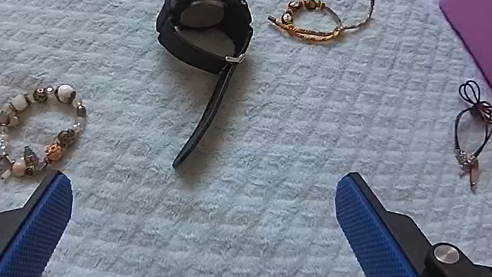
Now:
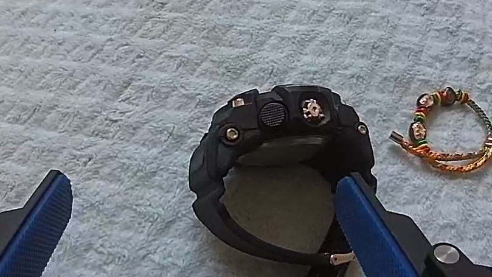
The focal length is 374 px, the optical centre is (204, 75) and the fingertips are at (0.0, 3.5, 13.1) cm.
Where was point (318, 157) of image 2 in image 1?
[223, 22]
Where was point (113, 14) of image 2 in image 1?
out of view
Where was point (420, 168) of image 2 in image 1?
[288, 37]
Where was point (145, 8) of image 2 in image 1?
out of view
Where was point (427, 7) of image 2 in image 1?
out of view
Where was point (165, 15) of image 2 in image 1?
out of view
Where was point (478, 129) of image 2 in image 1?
[332, 23]
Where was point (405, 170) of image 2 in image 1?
[277, 37]
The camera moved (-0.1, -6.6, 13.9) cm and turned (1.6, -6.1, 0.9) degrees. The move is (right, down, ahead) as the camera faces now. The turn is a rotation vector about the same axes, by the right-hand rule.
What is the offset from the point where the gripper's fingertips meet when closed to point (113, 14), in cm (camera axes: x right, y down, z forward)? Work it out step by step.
Same point in image 1: out of view, so can't triangulate
Depth by eye ≈ 19.0 cm
Right of the camera ≈ -4.8 cm
Down from the camera ≈ -3.1 cm
Offset = (right, down, depth) - fingertips = (-4.8, -3.1, 19.0) - (0.0, 3.5, 13.1) = (-4.8, -6.6, 5.9) cm
Would the fingertips close on that exact spot? no
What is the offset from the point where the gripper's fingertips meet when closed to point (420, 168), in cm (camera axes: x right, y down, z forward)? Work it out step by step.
Same point in image 1: (288, 37)
Lens distortion: too large to triangulate
Depth by eye ≈ 14.4 cm
Right of the camera ≈ 9.7 cm
Down from the camera ≈ 4.2 cm
Offset = (right, down, depth) - fingertips = (9.7, 4.2, 14.4) - (0.0, 3.5, 13.1) = (9.7, 0.7, 1.3) cm
Would the fingertips close on that exact spot? no
